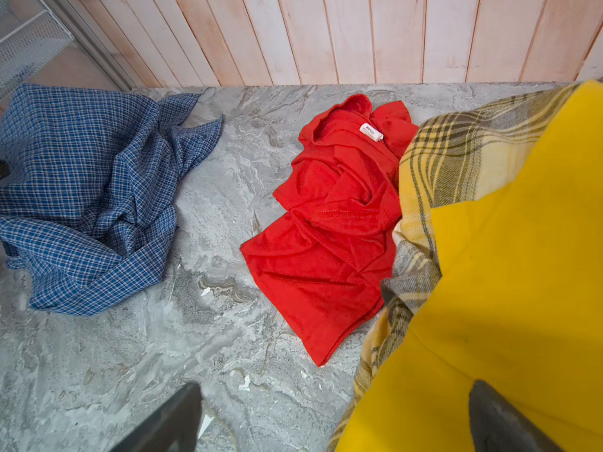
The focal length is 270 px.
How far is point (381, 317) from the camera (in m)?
0.213
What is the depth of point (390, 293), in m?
0.200
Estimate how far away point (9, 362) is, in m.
0.350
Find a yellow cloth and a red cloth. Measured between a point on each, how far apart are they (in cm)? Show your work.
Yellow cloth: pixel (572, 309), depth ≈ 12.0 cm
Red cloth: pixel (321, 258), depth ≈ 31.2 cm
Offset across the image ≈ 12.0 cm
Depth offset = 31.2 - 12.0 = 19.2 cm
Total distance = √(offset across the image² + depth offset²) = √(12.0² + 19.2²) = 22.6 cm
